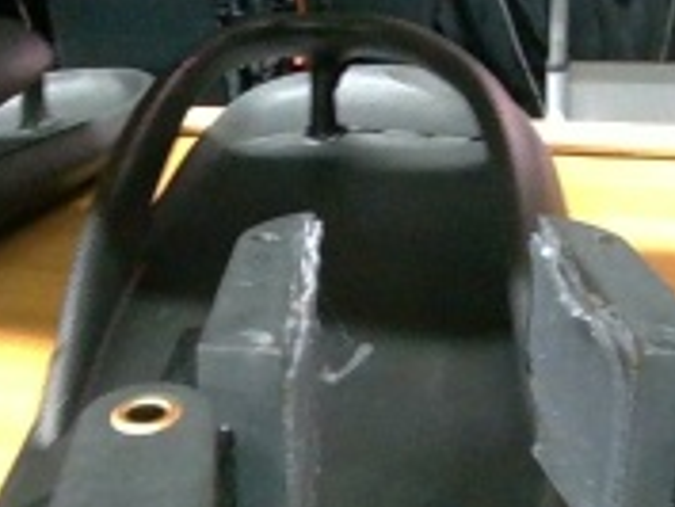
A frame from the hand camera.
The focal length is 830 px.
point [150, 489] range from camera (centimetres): 6.3
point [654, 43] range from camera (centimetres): 195.1
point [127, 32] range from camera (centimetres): 161.9
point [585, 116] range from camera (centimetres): 173.9
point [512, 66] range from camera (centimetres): 210.2
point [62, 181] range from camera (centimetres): 29.0
